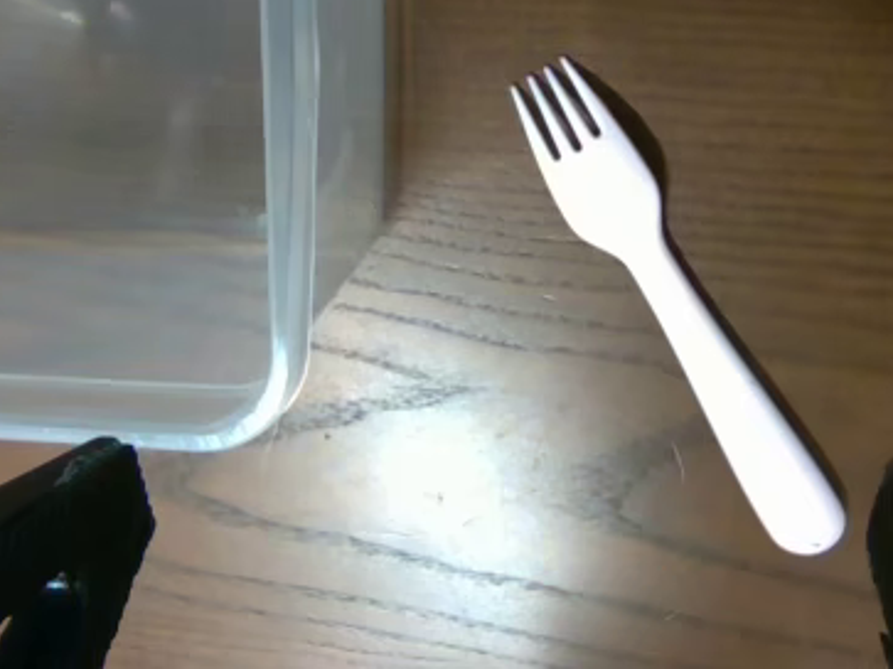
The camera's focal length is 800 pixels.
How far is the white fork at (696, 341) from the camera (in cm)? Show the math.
True size ≈ 15.8 cm
Edge pixels: (537, 77), (821, 549)
Size in the image = sqrt((821 - 537)^2 + (549 - 77)^2) = 551 px
Distance from the camera = focal length * true size / size in the image = 800 * 15.8 / 551 = 22.9 cm
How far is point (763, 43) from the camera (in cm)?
20.8
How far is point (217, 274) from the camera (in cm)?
24.0
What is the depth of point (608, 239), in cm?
21.9
